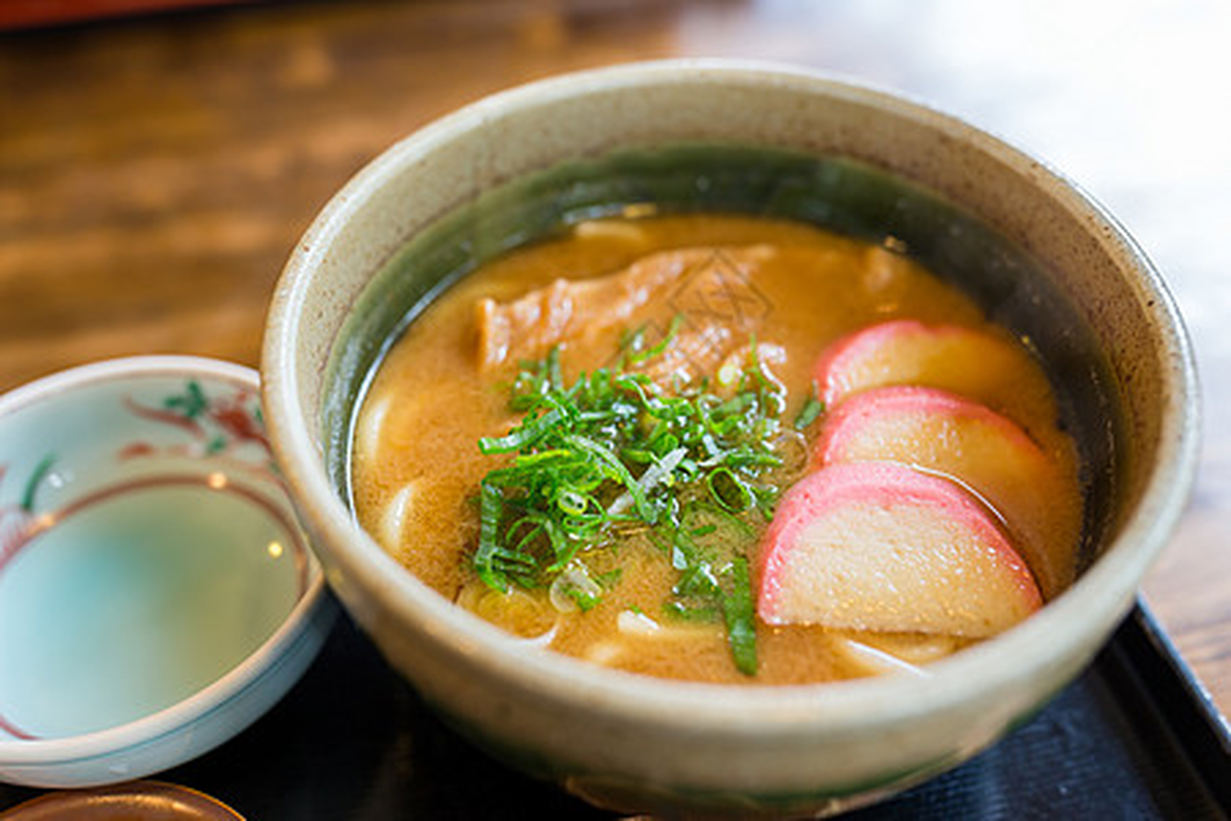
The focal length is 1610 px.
Of the two, the bowl rim near 731,699 and the pink-edged fish cake slice near 890,556, which one is farther back?
the pink-edged fish cake slice
is the spot at 729,288 more distant from the lens than the spot at 56,701
(Y/N)
Y
If I'm looking through this camera, how far away is the spot at 400,535? Round it.
14 in
